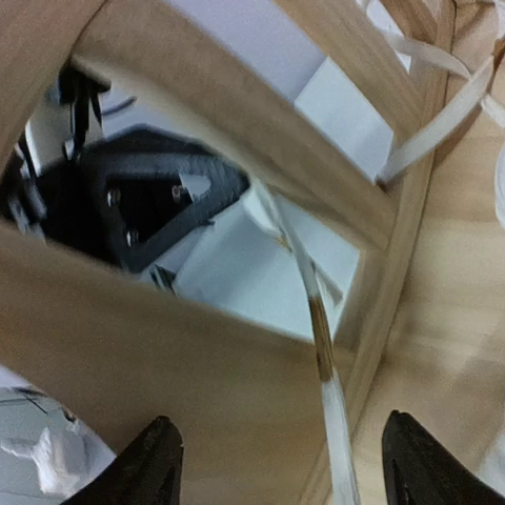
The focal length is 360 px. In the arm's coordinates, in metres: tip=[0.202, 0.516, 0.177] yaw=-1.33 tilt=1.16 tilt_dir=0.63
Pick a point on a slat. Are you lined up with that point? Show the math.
Slat: at (139, 37)
Where the gripper would land if it went straight down: (345, 435)
Gap right in the image ≈ 0.021 m, after correcting for the viewing angle (in raw pixels, the point is left of the landing spot)
Gap up in the image ≈ 0.079 m
Image right, in the arm's axes = (cos(yaw), sin(yaw)) = (cos(-1.33), sin(-1.33)) = (0.238, -0.971)
Image up, in the arm's axes = (-sin(yaw), cos(yaw)) = (0.971, 0.238)
Move = gap right × image right + gap up × image up = 0.021 × (0.238, -0.971) + 0.079 × (0.971, 0.238) = (0.082, -0.002) m
Target = tip + move = (0.202, 0.516) + (0.082, -0.002) = (0.284, 0.514) m
Distance to move = √(0.082² + (-0.002)²) = 0.082 m
Lined up (within 0.02 m)? 0.082 ≥ 0.02, so no
